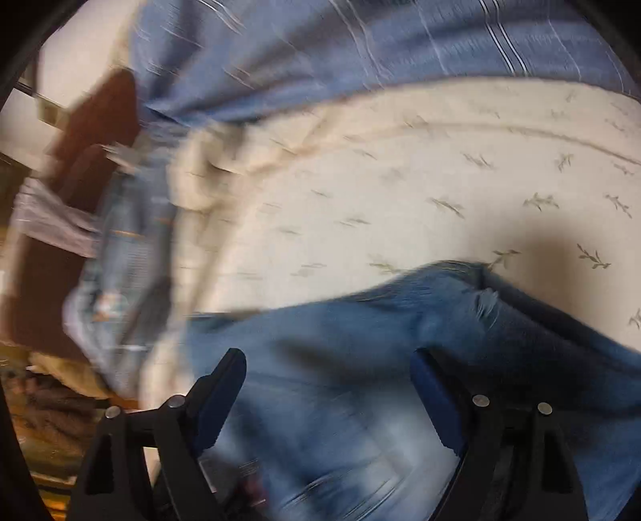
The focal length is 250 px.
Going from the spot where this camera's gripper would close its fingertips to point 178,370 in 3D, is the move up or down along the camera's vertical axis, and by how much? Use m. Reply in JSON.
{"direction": "down", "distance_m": 0.076}

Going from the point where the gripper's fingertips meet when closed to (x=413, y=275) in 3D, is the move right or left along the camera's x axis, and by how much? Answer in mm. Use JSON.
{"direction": "right", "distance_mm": 48}

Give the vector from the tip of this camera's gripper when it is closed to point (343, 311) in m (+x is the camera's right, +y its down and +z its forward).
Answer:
(0.011, -0.018, 0.017)

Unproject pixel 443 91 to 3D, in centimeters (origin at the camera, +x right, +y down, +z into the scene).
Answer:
(10.4, -16.5, 14.8)

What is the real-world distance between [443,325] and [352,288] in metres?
0.061

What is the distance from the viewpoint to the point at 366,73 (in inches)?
7.62

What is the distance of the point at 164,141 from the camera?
34.4 centimetres

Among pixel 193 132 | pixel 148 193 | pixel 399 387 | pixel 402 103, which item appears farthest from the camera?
pixel 148 193

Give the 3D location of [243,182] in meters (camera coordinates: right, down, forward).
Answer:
(-0.100, -0.124, 0.279)

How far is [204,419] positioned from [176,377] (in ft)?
0.834

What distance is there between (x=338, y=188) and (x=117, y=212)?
43.3 centimetres

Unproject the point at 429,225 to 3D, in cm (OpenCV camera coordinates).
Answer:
(6.2, -3.3, 13.4)

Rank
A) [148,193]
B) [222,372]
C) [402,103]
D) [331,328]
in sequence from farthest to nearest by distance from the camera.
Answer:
[148,193], [402,103], [331,328], [222,372]

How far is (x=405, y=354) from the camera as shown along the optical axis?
0.118m

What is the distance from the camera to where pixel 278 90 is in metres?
0.246

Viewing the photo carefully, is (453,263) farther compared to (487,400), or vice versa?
(453,263)

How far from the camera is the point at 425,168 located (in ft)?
0.480

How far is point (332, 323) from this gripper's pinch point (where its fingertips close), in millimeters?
21

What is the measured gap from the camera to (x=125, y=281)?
0.258 metres

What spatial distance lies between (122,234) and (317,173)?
338mm

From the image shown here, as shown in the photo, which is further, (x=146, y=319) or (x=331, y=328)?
(x=146, y=319)

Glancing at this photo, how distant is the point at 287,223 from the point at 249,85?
228 millimetres

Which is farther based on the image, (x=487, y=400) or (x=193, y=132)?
(x=193, y=132)

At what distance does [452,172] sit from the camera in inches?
5.25

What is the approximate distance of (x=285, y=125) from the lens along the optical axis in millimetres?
252

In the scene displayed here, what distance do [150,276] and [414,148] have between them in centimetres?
33.1

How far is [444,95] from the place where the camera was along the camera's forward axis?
0.482 feet
